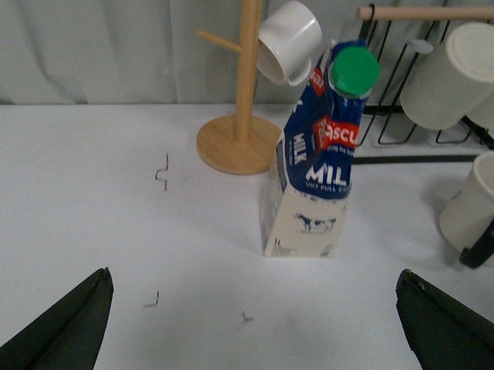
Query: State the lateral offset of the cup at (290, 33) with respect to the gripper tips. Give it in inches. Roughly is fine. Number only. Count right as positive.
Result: 3
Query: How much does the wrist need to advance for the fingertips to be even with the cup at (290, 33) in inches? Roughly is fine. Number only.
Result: 13
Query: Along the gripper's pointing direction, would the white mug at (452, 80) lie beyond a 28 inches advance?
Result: no
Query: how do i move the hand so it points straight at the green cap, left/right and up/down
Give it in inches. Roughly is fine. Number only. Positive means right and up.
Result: 3, 1
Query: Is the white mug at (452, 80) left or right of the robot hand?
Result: right
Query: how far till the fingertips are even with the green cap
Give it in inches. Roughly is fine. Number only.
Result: 6
